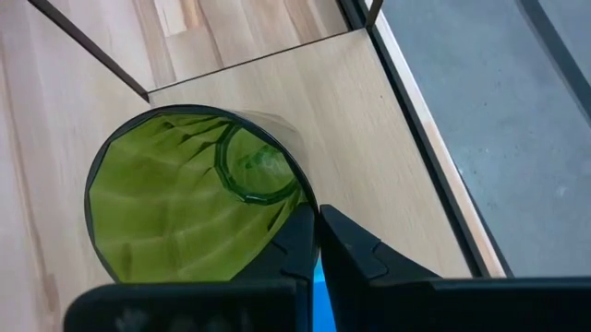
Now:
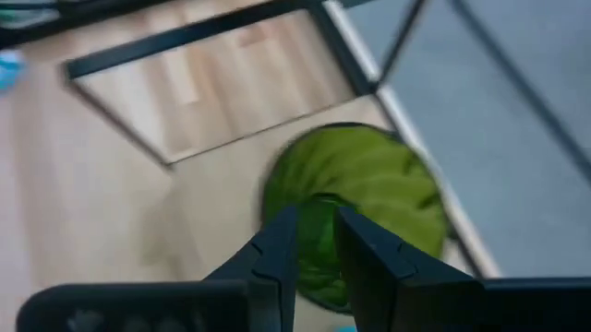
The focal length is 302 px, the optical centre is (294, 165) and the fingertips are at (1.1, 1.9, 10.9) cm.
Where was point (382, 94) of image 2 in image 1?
[375, 28]
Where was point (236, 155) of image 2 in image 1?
[214, 86]
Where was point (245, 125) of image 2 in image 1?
[230, 56]
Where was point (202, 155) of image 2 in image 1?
[178, 86]
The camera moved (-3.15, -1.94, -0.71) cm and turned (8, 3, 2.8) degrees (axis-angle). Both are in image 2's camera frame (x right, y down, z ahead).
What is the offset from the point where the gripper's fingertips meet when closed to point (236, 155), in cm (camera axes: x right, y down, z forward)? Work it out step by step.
Match in image 1: (214, 86)
Lens distortion: small
Corrected for the turn = (214, 86) rotated by (-8, -3, -2.8) degrees = (196, 133)
Parallax in x = 196 - 236 = -40 px
Pixels from centre = 196 - 294 = -98 px
Depth = (focal length × move right - pixels from centre × move ahead) / parallax = (302 × (-3.15) - (-98) × (-0.71)) / (-40) = (-951.3 - 69.58) / (-40) = -1020.88 / (-40) = 25.5 cm
Right of the camera = (x - centre x) × depth / focal length = (236 - 294) × 25.5 / 302 = -4.9 cm
Down from the camera = (y - centre y) × depth / focal length = (155 - 165) × 25.5 / 302 = -0.8 cm
Offset = (right, down, depth) - fingertips = (-4.9, -0.8, 25.5) - (1.1, 1.9, 10.9) = (-6.0, -2.7, 14.6) cm
Between the fingers? no
